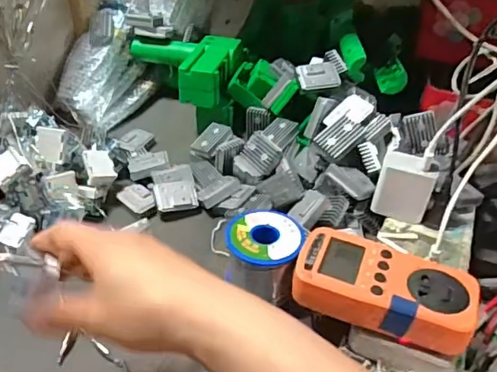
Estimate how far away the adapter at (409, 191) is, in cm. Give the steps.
Endpoints: (415, 155), (395, 220)
Physical size ≈ 6.3 cm
Size in the image = √((415 − 395)² + (220 − 155)²) = 68 px
Focal length ≈ 510 px
Depth = focal length × physical size / size in the image = 510 × 6.3 / 68 = 47.2 cm
